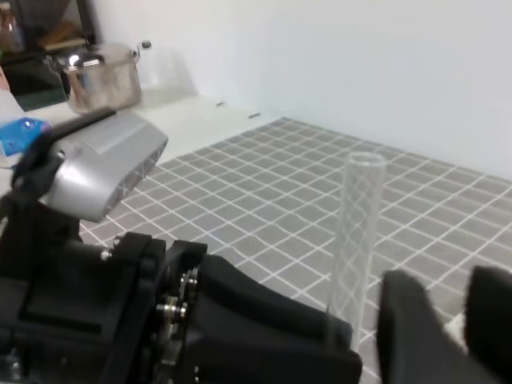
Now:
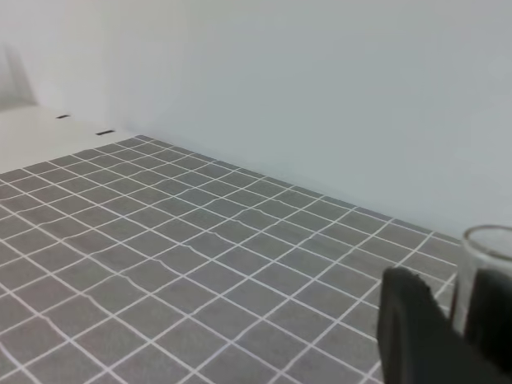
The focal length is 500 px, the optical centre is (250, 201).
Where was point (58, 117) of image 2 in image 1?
[216, 105]
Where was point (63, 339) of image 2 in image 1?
[267, 247]
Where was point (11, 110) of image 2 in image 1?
[180, 101]
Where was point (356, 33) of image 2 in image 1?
[454, 38]
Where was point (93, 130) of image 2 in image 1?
[246, 114]
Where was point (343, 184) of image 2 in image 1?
[445, 151]
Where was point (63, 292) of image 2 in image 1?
[259, 223]
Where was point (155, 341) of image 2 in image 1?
[319, 249]
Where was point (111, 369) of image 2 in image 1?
[297, 262]
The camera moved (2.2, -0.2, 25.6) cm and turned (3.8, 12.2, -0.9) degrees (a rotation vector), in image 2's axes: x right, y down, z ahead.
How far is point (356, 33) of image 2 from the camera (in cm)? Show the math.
Match in image 1: (454, 38)
Lens distortion: small
Without the rotation = (454, 38) rotated by (-3.8, -12.2, 0.9) degrees = (338, 85)
Disparity in y = 85 - 33 = 52 px
Pixels from centre = 85 - 201 = -116 px
Depth = (focal length * move down - pixels from centre * move ahead) / disparity = (500 * (-0.2) - (-116) * 25.6) / 52 = (-100 - (-2969.6)) / 52 = 2869.6 / 52 = 55.2 cm
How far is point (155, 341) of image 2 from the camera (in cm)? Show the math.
Match in image 1: (319, 249)
Lens distortion: small
Without the rotation = (319, 249) rotated by (-3.8, -12.2, 0.9) degrees = (211, 283)
Disparity in y = 283 - 341 = -58 px
Pixels from centre = 283 - 201 = 82 px
Depth = (focal length * move down - pixels from centre * move ahead) / disparity = (500 * (-0.2) - 82 * 25.6) / (-58) = (-100 - 2099.2) / (-58) = -2199.2 / (-58) = 37.9 cm
